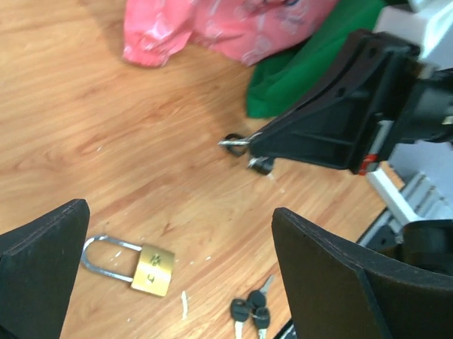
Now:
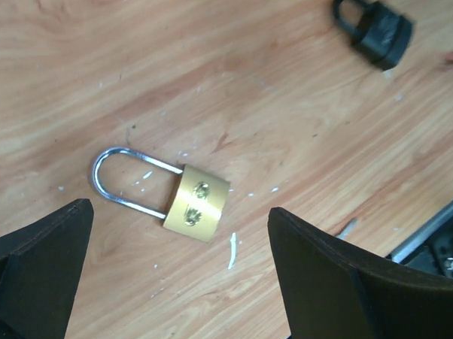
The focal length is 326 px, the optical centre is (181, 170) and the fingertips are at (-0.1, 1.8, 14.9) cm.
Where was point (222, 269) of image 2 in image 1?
[178, 320]
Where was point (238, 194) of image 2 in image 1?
[182, 263]
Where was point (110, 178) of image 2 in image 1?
[94, 257]
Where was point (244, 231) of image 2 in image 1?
[191, 289]
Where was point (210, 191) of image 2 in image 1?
[161, 260]
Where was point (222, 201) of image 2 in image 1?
[170, 267]
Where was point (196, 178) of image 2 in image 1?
[150, 252]
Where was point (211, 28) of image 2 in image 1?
[152, 161]
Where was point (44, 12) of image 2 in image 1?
[50, 161]
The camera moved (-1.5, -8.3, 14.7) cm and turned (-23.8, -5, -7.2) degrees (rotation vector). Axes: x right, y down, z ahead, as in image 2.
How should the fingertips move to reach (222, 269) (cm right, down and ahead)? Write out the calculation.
Same point in image 1: (178, 320)
Lens distortion: small
With the camera's turn undone = (178, 320) rotated by (23.8, 5, 7.2) degrees = (197, 176)
Parallax in y = 176 − 269 = -93 px
Pixels from centre = 176 − 170 = 6 px
Depth = (focal length × move down − pixels from centre × move ahead) ÷ parallax = (326 × (-8.3) − 6 × 14.7) ÷ (-93) = (-2705.8 − 88.2) ÷ (-93) = -2794 ÷ (-93) = 30.0 cm
Right of the camera = (x − centre x) × depth ÷ focal length = (222 − 181) × 30.0 ÷ 326 = 3.8 cm
Down from the camera = (y − centre y) × depth ÷ focal length = (269 − 170) × 30.0 ÷ 326 = 9.1 cm
From the fingertips = (right, down, depth) − fingertips = (3.8, 9.1, 30.0) − (-0.1, 1.8, 14.9) = (3.9, 7.3, 15.1) cm
Is that point where the fingertips would close? no
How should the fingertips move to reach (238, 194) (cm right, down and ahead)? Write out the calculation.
Same point in image 1: (182, 263)
Lens distortion: small
With the camera's turn undone = (182, 263) rotated by (23.8, 5, 7.2) degrees = (208, 126)
Parallax in y = 126 − 194 = -68 px
Pixels from centre = 126 − 170 = -44 px
Depth = (focal length × move down − pixels from centre × move ahead) ÷ parallax = (326 × (-8.3) − (-44) × 14.7) ÷ (-68) = (-2705.8 − (-646.8)) ÷ (-68) = -2059 ÷ (-68) = 30.3 cm
Right of the camera = (x − centre x) × depth ÷ focal length = (238 − 181) × 30.3 ÷ 326 = 5.3 cm
Down from the camera = (y − centre y) × depth ÷ focal length = (194 − 170) × 30.3 ÷ 326 = 2.2 cm
From the fingertips = (right, down, depth) − fingertips = (5.3, 2.2, 30.3) − (-0.1, 1.8, 14.9) = (5.4, 0.4, 15.4) cm
Is that point where the fingertips would close? no
